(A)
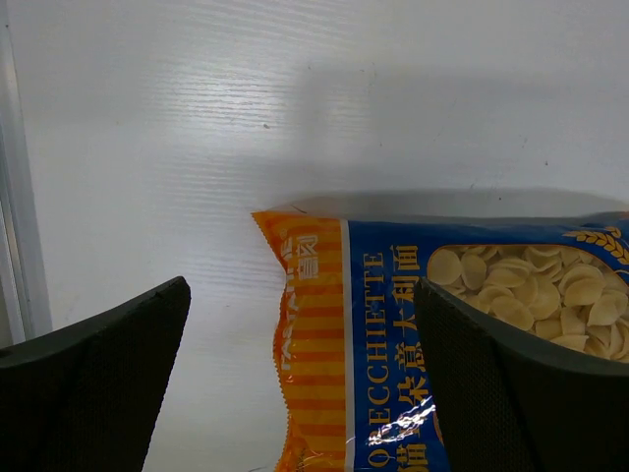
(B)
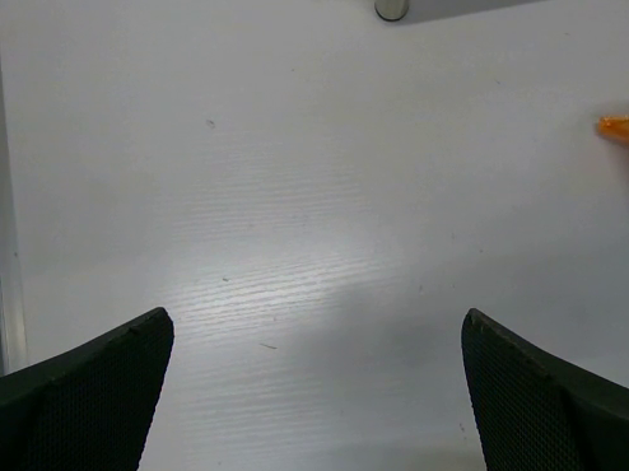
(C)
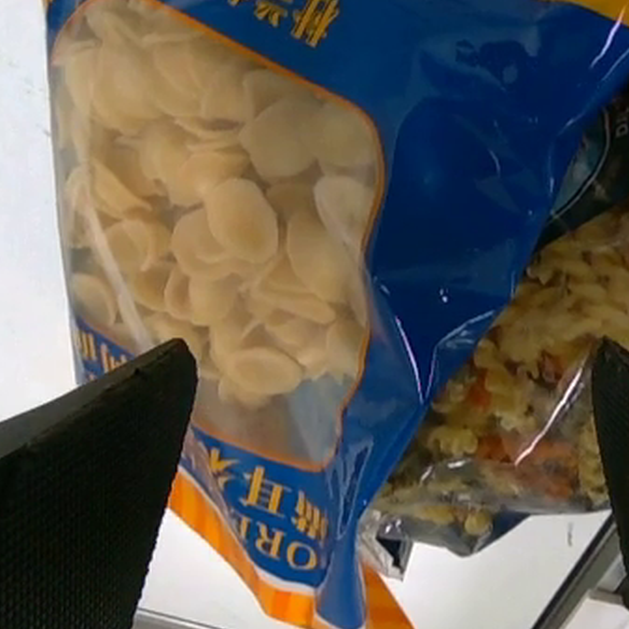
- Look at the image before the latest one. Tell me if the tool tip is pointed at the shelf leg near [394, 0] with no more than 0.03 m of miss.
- nope
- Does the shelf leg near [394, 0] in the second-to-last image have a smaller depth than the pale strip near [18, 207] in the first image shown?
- nope
